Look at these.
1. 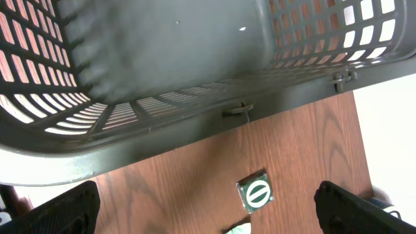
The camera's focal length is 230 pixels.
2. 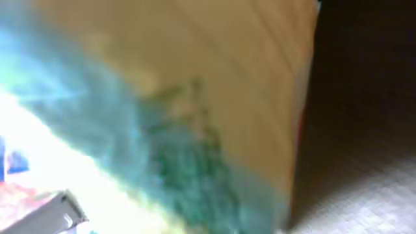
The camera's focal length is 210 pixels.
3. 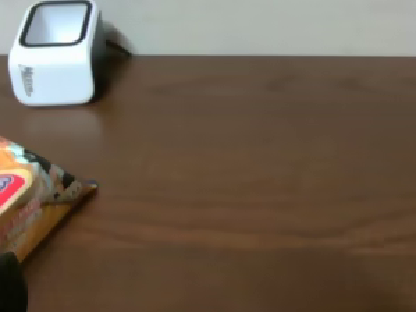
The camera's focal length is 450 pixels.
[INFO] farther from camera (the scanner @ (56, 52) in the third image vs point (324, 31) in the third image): point (324, 31) in the third image
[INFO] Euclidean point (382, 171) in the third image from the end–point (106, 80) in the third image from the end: 0.697 metres
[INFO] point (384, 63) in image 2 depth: 0.082 metres
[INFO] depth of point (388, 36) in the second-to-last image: 0.079 metres
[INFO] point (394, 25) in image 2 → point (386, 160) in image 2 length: 0.055 metres
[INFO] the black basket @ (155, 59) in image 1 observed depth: 0.379 metres
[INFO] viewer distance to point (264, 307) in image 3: 0.286 metres
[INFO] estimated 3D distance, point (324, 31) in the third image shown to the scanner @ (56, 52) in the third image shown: 0.329 metres
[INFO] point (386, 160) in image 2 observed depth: 0.091 metres
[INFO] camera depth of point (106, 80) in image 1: 0.355 metres
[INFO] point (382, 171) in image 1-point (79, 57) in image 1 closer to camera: point (79, 57) in image 1
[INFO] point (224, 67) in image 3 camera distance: 0.580 metres
